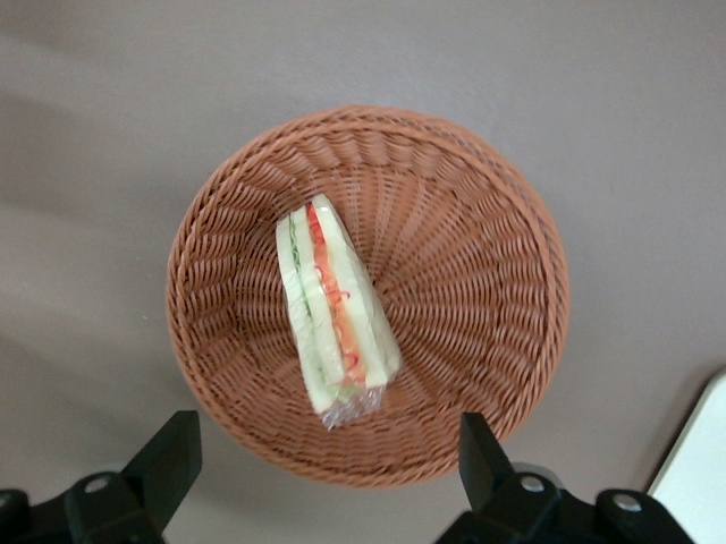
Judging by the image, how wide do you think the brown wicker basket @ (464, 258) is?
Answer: I'd estimate 288 millimetres.
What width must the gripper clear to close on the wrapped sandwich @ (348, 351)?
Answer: Just about 58 millimetres.
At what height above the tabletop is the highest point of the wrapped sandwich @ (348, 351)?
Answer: It reaches 132 millimetres.
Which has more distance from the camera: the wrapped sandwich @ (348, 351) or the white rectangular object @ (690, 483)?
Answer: My answer is the white rectangular object.
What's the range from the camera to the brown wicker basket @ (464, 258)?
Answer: Maybe 351 millimetres.
